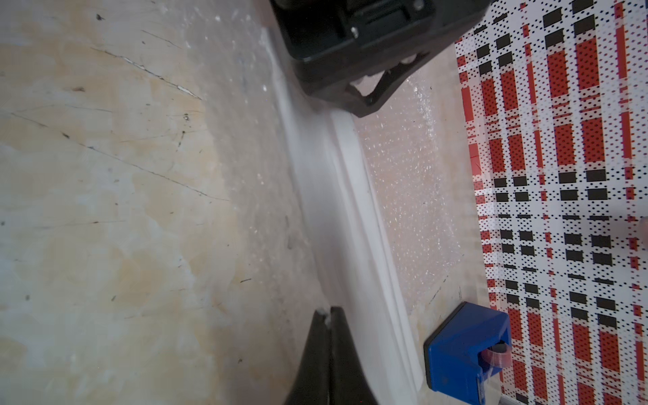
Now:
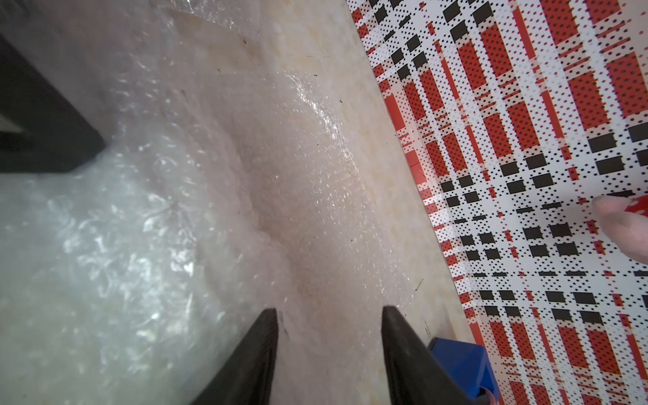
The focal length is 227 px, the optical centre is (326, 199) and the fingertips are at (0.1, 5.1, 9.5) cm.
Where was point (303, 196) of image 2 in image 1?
[401, 161]
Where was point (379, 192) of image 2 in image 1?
[446, 174]
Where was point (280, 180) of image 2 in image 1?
[390, 144]
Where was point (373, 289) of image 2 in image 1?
[432, 244]
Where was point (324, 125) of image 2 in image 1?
[420, 105]
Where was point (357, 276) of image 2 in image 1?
[424, 231]
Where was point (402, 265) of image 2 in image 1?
[456, 234]
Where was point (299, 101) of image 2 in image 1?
[405, 83]
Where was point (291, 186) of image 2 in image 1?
[395, 150]
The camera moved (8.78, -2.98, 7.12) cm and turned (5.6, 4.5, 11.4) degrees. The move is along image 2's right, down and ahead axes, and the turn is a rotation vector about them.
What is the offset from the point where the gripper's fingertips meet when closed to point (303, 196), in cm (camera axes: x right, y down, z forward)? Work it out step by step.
In image 1: (401, 161)
Lens distortion: small
Without the rotation = (401, 161) rotated by (-5.6, -4.5, -11.4) degrees = (374, 172)
Shift in x = 374 − 303 = 71 px
Pixels from centre = 374 − 326 = 48 px
Depth = (focal length × move right − pixels from centre × move ahead) / shift = (227 × 8.78 − 48 × 7.12) / 71 = (1993.06 − 341.76) / 71 = 1651.3 / 71 = 23.3 cm
Right of the camera = (x − centre x) × depth / focal length = (303 − 326) × 23.3 / 227 = -2.4 cm
Down from the camera = (y − centre y) × depth / focal length = (196 − 199) × 23.3 / 227 = -0.3 cm
Offset = (right, down, depth) − fingertips = (-2.4, -0.3, 23.3) − (0.1, 5.1, 9.5) = (-2.5, -5.4, 13.8) cm
Would closing now pinch that exact spot? no
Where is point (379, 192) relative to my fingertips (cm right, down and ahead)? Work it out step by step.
In image 1: (446, 174)
Lens distortion: small
Without the rotation = (446, 174) rotated by (-5.6, -4.5, -11.4) degrees = (418, 176)
Shift in x = 418 − 379 = 39 px
Pixels from centre = 418 − 326 = 92 px
Depth = (focal length × move right − pixels from centre × move ahead) / shift = (227 × 8.78 − 92 × 7.12) / 39 = (1993.06 − 655.04) / 39 = 1338.02 / 39 = 34.3 cm
Right of the camera ≈ 8.1 cm
Down from the camera ≈ -0.9 cm
Offset = (right, down, depth) − fingertips = (8.1, -0.9, 34.3) − (0.1, 5.1, 9.5) = (8.0, -6.0, 24.8) cm
Would closing now pinch that exact spot? no
